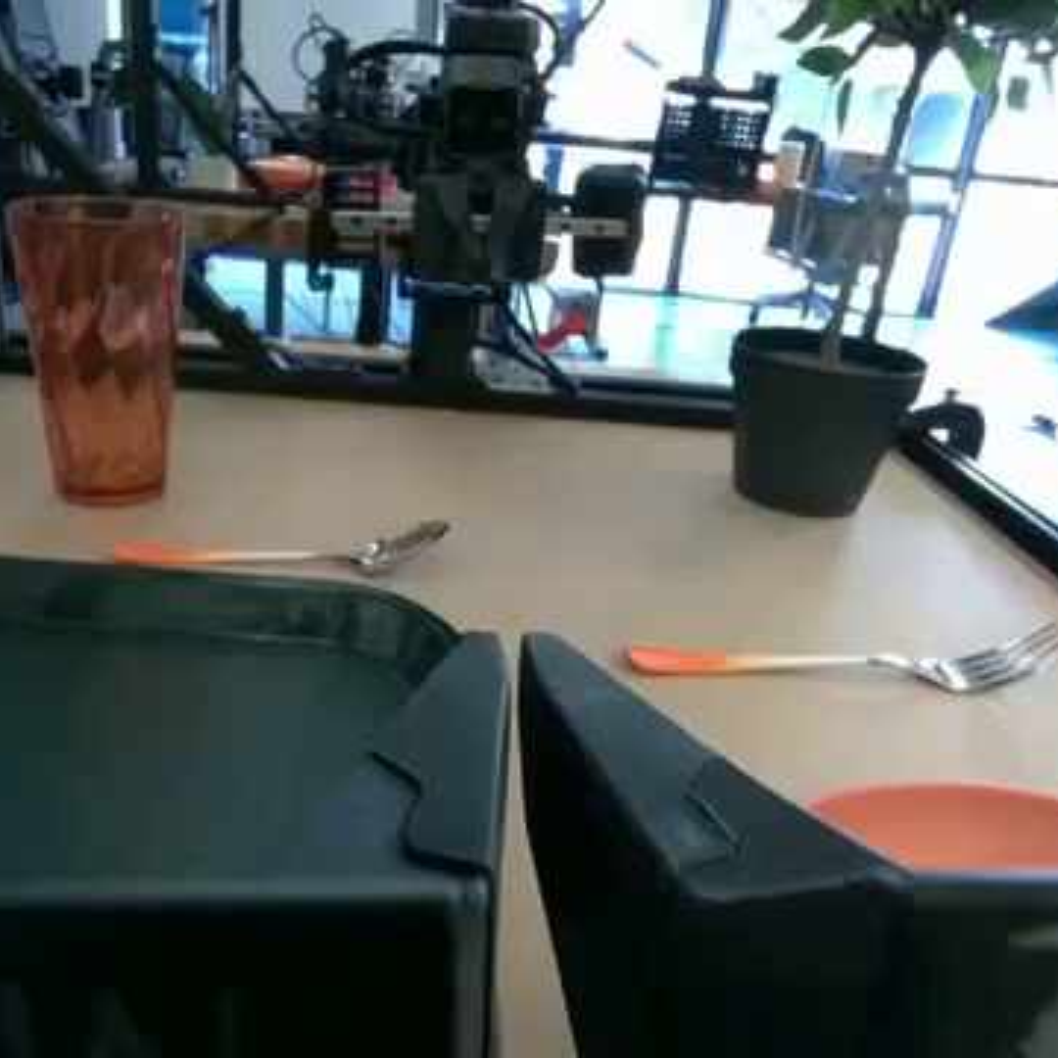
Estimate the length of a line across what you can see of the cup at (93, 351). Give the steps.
Real size ≈ 7.2 cm
Edge pixels: (33, 351), (174, 351)
Apparent size = 174 − 33 = 141 px
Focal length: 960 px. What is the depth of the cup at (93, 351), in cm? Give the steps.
Depth = focal length × real size ÷ apparent size = 960 × 7.2 ÷ 141 = 49.0 cm
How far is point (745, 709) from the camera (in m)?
0.407
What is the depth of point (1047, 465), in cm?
392.4
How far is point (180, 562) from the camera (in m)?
0.486
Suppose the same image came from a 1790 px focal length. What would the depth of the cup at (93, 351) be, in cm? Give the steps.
Depth = focal length × real size ÷ apparent size = 1790 × 7.2 ÷ 141 = 91.4 cm
